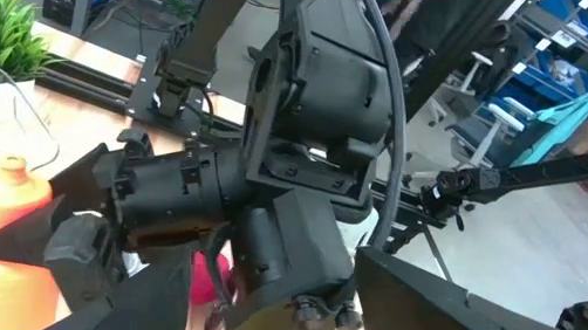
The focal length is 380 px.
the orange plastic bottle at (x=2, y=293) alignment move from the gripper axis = Left: 15.5cm, down: 7.5cm
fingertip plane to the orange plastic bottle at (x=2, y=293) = 9.5cm
